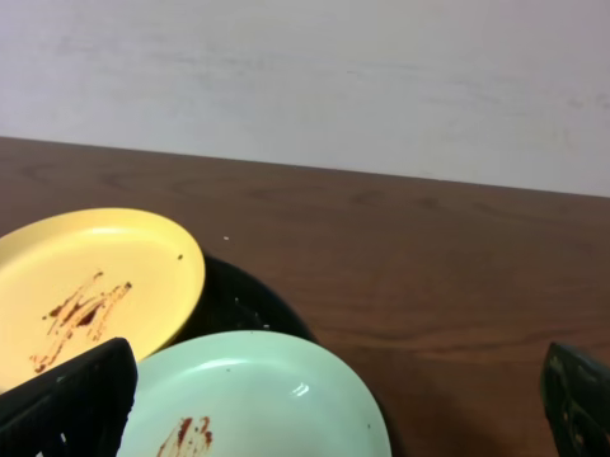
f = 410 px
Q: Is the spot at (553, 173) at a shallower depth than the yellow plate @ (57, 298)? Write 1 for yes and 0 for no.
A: 0
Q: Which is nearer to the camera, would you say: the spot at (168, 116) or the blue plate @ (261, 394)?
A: the blue plate @ (261, 394)
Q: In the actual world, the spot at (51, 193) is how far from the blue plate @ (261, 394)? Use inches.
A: 15.6 inches
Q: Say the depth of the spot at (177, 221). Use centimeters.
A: 46.8 centimeters
